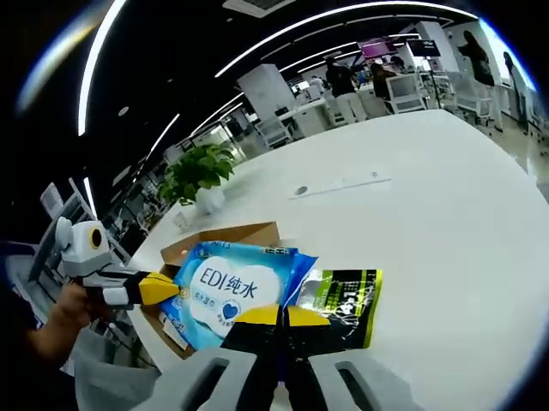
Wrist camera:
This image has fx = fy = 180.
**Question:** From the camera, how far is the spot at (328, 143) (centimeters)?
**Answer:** 74.2 centimeters.

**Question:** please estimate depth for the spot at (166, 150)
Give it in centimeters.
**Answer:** 508.8 centimeters.

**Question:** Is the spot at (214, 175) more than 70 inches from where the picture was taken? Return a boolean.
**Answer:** False

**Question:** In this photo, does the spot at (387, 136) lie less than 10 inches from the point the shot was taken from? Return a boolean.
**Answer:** False

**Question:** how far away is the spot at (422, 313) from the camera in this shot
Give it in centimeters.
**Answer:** 15.2 centimeters.

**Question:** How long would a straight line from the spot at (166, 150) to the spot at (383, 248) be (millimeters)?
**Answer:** 6900 millimeters.

